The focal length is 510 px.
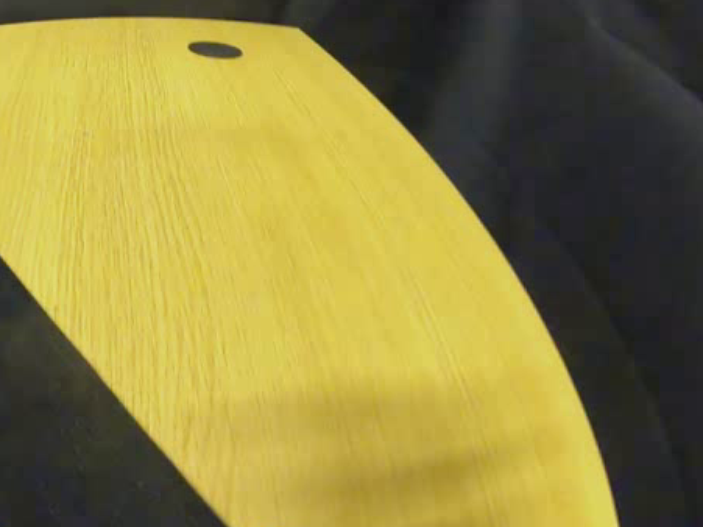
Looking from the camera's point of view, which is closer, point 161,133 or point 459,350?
point 459,350

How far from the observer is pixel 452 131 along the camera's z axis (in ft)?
2.889

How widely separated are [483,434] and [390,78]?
2.481ft

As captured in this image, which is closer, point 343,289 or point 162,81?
point 343,289

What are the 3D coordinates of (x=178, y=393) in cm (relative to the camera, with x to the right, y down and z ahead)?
(-6.4, 5.5, 18.0)

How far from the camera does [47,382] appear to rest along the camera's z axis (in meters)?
0.160

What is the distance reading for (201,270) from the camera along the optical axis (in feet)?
0.758

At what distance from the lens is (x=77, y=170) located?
260 mm

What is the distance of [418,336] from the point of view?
9.99 inches

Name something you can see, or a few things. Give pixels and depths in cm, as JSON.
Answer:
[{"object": "wooden table", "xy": [261, 282], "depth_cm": 24.0}]

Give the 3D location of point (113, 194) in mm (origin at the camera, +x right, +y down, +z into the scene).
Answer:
(-121, -46, 251)

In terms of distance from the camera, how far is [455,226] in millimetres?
347

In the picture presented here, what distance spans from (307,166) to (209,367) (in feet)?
0.606

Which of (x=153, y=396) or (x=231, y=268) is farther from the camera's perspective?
(x=231, y=268)

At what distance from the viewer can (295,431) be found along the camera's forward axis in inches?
7.42

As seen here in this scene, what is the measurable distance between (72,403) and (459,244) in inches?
9.97

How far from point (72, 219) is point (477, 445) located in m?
0.229

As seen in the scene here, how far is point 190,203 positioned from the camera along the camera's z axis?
265 millimetres
